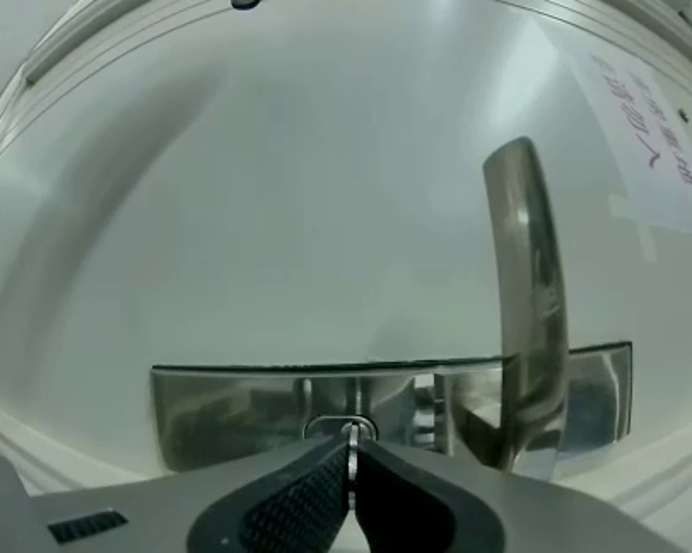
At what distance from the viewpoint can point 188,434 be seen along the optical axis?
127mm

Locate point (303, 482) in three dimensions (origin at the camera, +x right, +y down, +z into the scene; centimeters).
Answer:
(-1.4, 6.1, 6.2)

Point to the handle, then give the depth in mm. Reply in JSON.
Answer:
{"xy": [527, 291], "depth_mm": 76}

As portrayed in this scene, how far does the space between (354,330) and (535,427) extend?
100mm

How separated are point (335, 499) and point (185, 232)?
7.23 inches

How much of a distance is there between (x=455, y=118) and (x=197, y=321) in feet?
0.761

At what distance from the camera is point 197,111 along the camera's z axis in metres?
0.198

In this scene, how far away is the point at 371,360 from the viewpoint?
0.451 ft

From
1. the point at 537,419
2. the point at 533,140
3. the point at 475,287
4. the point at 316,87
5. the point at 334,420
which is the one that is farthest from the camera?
the point at 316,87

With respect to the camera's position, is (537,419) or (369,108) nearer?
(537,419)

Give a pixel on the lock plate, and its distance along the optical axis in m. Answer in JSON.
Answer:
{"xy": [229, 410], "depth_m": 0.130}

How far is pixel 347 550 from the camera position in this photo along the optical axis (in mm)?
88

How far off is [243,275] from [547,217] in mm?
157

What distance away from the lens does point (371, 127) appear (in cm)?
17.7

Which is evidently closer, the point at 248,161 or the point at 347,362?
the point at 347,362

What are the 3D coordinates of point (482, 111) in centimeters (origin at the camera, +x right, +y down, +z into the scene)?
(10.5, -13.4, 17.6)

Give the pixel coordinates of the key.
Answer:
[354,432]

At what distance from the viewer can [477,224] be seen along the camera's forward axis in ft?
0.503

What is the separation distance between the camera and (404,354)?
13.7cm

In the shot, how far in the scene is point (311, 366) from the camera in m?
0.139
